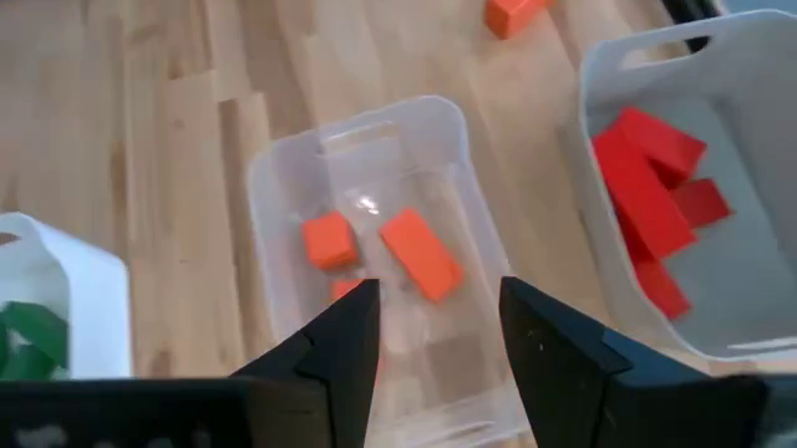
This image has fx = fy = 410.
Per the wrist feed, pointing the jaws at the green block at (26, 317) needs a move down.
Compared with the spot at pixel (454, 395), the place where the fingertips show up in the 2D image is higher.
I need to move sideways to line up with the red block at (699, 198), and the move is 7.8 inches to the right.
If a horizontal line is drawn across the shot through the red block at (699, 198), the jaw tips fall below it.
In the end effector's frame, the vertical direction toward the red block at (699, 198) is down.
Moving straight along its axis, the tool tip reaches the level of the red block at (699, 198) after 7.1 inches.
